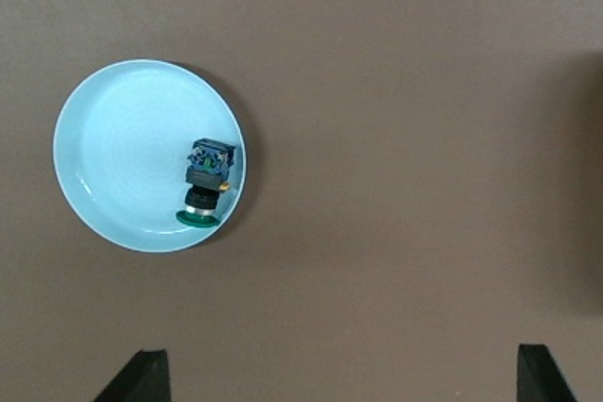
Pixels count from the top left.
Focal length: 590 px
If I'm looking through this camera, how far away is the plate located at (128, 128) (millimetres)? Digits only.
566

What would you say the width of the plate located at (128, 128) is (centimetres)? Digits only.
19

